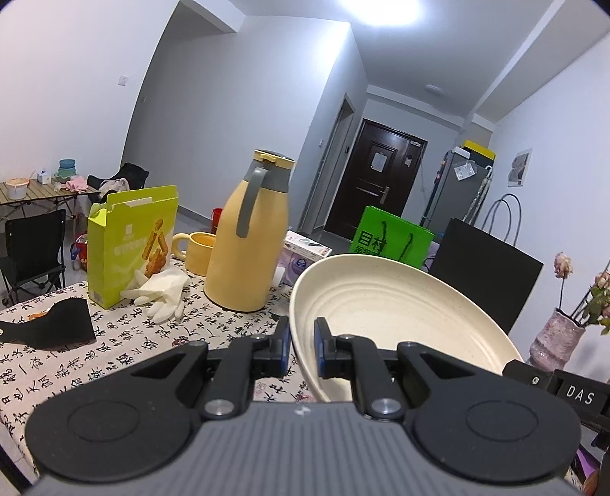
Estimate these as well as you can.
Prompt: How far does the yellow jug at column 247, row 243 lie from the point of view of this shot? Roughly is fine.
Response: 537 mm.

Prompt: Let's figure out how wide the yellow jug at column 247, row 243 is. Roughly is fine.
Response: 136 mm.

